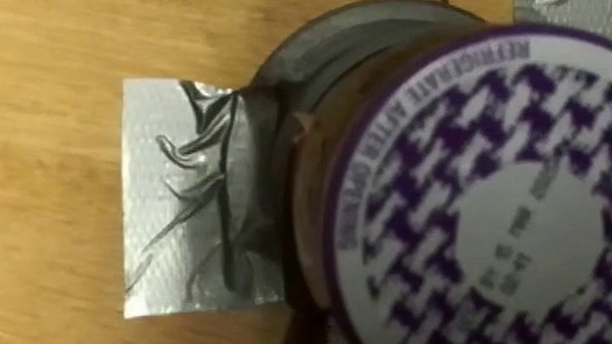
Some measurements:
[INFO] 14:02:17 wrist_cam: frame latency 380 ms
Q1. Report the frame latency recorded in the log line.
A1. The recorded frame latency is 380 ms.

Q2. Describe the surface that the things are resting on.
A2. They are on a light brown wooden surface with visible grain.

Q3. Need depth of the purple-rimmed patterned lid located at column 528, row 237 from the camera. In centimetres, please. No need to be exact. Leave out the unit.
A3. 13

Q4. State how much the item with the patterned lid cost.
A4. I can't tell what it cost from this photo.

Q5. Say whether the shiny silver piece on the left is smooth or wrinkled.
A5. Wrinkled and creased

